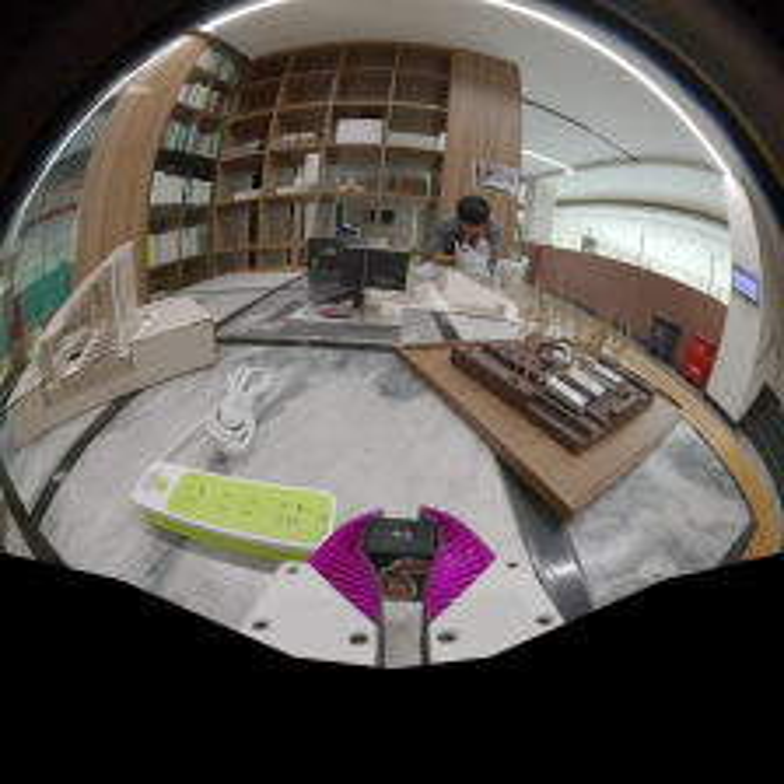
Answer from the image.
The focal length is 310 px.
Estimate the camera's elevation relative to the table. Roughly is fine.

Roughly 22 cm

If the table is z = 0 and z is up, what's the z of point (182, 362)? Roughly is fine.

Roughly 2 cm

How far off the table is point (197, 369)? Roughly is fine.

Roughly 0 cm

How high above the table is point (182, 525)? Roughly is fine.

Roughly 2 cm

